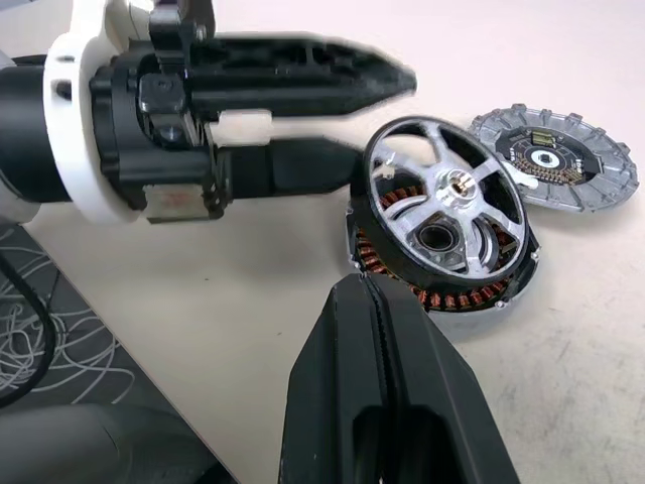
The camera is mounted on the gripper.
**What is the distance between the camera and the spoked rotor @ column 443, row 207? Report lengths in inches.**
Approx. 6.5in.

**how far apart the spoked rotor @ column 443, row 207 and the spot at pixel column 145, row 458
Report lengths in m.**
Approx. 0.339m.

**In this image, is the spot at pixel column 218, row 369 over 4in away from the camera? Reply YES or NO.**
YES.

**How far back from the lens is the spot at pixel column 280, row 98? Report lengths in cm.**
Approx. 12.6cm.

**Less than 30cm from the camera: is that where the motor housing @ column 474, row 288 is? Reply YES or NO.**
YES.

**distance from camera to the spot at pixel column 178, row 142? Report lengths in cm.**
Approx. 12.4cm.

